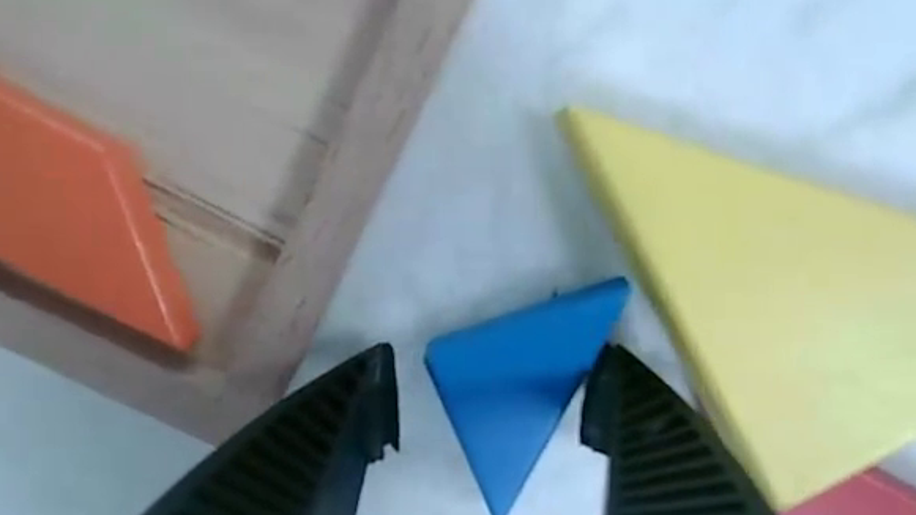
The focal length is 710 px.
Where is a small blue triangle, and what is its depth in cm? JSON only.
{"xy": [522, 369], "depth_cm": 12.5}
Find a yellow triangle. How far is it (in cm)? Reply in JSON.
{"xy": [735, 304], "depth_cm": 11.5}
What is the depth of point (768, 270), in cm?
11.5
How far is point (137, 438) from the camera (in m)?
0.142
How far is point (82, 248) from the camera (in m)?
0.122
